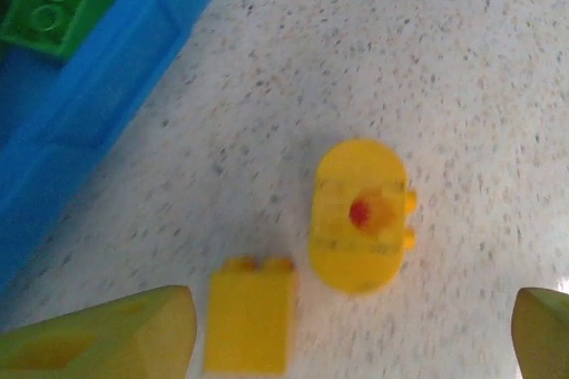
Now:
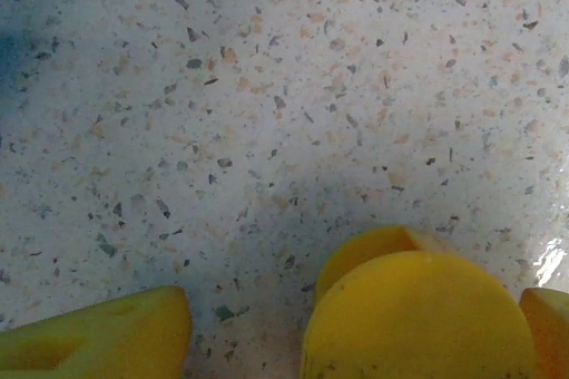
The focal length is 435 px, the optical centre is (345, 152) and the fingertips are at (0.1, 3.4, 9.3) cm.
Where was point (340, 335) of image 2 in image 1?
[329, 170]
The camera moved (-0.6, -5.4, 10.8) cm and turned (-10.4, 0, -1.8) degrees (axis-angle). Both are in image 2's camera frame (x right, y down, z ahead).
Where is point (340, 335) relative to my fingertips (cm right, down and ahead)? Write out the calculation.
Same point in image 1: (329, 170)
Lens distortion: small
Without the rotation = (329, 170) rotated by (10.4, 0, 1.8) degrees = (330, 90)
Shift in y = 90 − 335 = -245 px
Pixels from centre = 90 − 152 = -62 px
Depth = (focal length × move down − pixels from centre × move ahead) ÷ shift = (435 × (-5.4) − (-62) × 10.8) ÷ (-245) = (-2349 − (-669.6)) ÷ (-245) = -1679.4 ÷ (-245) = 6.9 cm
Right of the camera = (x − centre x) × depth ÷ focal length = (340 − 345) × 6.9 ÷ 435 = -0.1 cm
Down from the camera = (y − centre y) × depth ÷ focal length = (335 − 152) × 6.9 ÷ 435 = 2.9 cm
From the fingertips = (right, down, depth) − fingertips = (-0.1, 2.9, 6.9) − (0.1, 3.4, 9.3) = (-0.2, -0.5, -2.4) cm
Between the fingers? maybe
